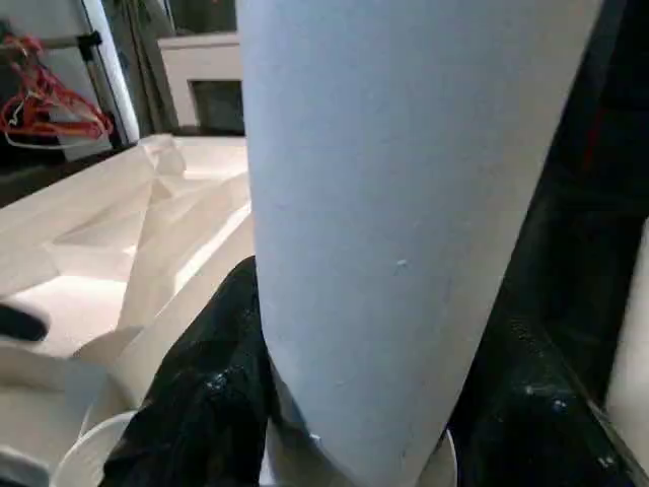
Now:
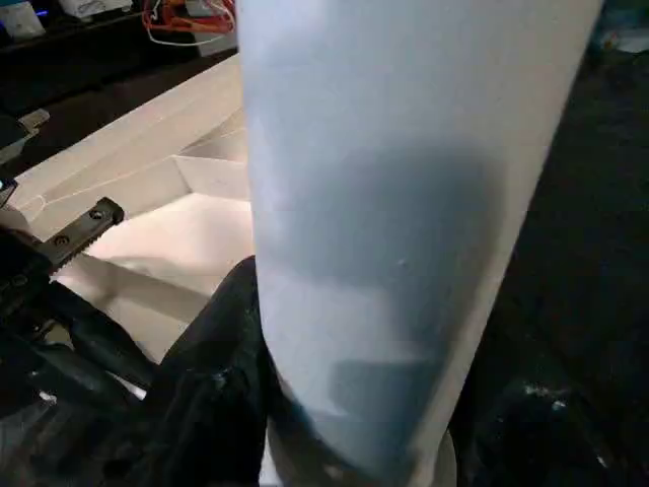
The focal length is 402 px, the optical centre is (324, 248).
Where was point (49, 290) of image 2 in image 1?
out of view
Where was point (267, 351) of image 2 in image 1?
on the gripper
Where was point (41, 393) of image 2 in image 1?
out of view
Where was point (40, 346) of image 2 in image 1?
out of view
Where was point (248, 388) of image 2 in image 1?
on the gripper
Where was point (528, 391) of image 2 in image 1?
on the gripper
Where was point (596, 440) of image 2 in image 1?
on the gripper
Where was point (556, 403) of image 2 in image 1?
on the gripper
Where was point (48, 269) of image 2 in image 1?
out of view
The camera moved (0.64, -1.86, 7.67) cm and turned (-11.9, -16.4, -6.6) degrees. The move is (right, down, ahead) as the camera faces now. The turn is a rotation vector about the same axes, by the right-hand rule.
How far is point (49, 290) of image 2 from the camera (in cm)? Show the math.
Match in image 1: out of view, so can't triangulate
Depth by eye ≈ 20.9 cm
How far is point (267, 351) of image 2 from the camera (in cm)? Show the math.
Match in image 1: it moves with the camera, so can't triangulate
Depth by eye ≈ 7.2 cm
